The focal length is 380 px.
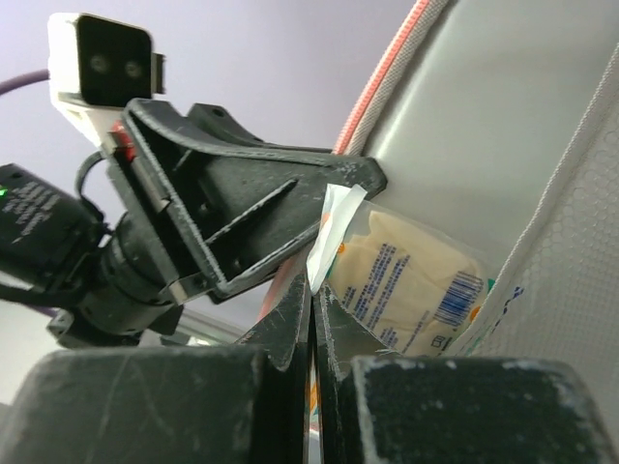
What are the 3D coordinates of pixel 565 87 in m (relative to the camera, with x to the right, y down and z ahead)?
(0.081, -0.049, 0.122)

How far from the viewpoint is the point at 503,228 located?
13.9 centimetres

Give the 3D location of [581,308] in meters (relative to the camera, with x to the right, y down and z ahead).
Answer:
(0.106, 0.028, 0.151)

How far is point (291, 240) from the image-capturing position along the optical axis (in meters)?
0.155

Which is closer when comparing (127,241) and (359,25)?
(127,241)

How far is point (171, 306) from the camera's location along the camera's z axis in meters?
0.255

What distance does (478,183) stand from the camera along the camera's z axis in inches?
5.33

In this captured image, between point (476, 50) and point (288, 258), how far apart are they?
101mm

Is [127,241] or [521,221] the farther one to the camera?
[127,241]

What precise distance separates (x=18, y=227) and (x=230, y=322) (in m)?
0.531

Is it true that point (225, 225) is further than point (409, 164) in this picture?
Yes

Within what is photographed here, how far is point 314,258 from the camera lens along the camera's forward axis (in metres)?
0.129

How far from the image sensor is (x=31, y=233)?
19.9 centimetres

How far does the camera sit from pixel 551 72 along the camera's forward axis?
0.122m

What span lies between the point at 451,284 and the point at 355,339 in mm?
62

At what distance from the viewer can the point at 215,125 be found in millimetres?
194

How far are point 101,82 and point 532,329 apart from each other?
22.9 cm
